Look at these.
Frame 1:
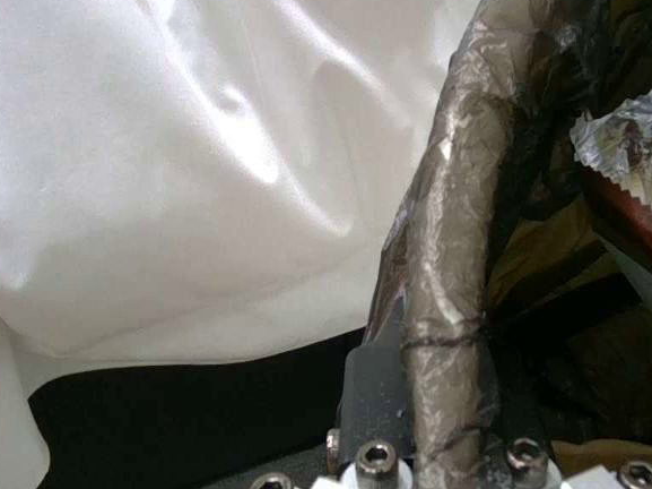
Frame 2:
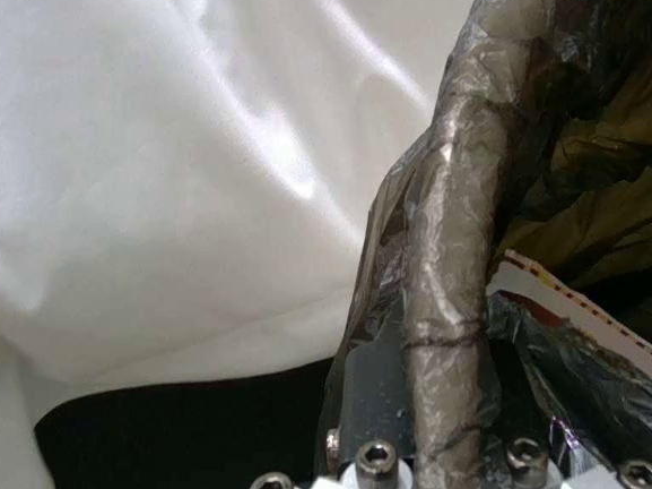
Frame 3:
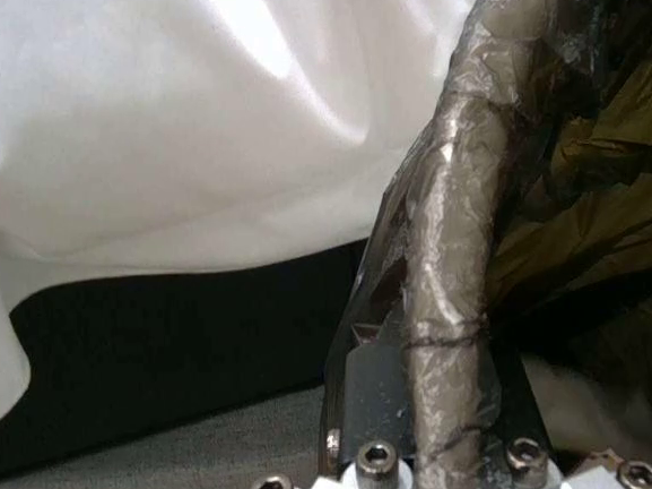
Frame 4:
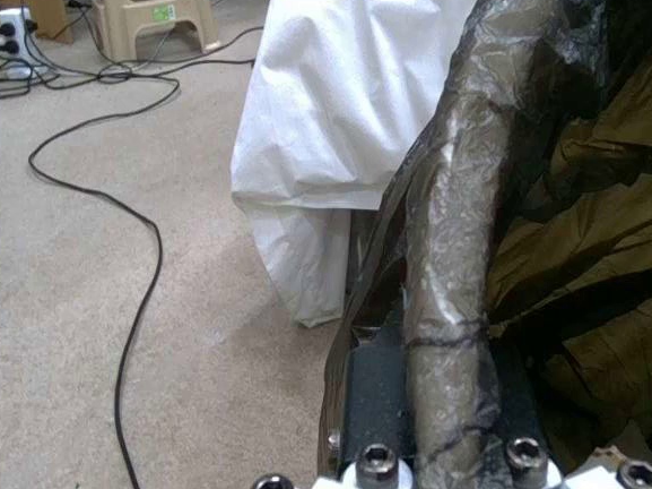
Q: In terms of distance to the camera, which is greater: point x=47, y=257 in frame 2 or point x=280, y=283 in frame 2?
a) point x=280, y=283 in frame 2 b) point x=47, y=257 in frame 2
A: a)
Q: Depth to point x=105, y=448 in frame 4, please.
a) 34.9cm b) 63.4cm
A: b)
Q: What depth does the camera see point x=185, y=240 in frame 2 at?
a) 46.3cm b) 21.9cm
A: b)
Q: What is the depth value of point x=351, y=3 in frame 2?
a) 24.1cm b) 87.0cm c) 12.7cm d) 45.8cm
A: a)
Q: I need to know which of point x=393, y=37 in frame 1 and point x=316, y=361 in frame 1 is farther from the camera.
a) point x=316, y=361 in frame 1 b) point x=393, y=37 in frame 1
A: a)
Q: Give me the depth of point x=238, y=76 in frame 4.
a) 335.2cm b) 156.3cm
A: b)
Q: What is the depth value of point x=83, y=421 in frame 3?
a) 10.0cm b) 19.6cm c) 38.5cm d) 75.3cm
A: c)
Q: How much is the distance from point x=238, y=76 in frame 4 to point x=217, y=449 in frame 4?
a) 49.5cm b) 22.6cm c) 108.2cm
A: c)
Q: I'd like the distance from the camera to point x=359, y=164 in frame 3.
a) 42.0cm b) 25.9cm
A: b)
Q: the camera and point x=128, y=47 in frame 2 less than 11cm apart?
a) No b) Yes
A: a)
